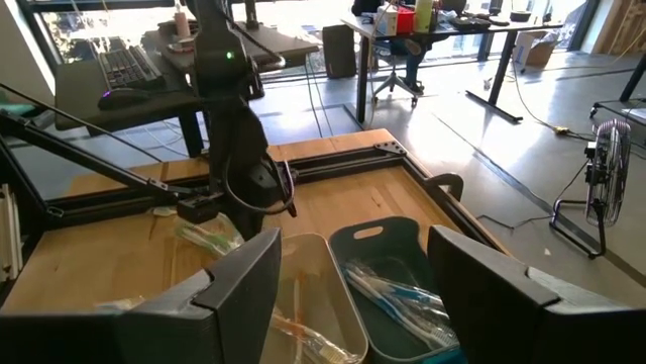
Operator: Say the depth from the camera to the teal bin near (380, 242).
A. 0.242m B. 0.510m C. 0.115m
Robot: B.
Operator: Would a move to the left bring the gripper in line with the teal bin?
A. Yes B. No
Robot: B.
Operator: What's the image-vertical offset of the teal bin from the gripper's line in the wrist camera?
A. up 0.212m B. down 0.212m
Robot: B.
